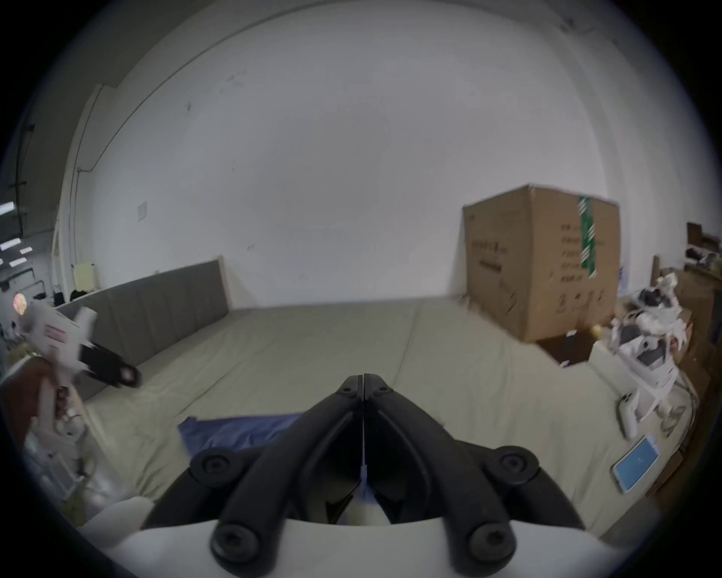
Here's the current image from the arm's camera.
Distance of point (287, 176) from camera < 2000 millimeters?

Yep

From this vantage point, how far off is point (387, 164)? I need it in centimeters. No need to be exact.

Somewhere near 102 centimeters.

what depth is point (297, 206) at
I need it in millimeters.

The depth is 1124 millimeters.

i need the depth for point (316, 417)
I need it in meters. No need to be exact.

I'd say 0.07 meters.

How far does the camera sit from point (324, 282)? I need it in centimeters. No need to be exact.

Depth: 121 centimeters.

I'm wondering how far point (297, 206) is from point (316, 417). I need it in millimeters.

The distance is about 1225 millimeters.

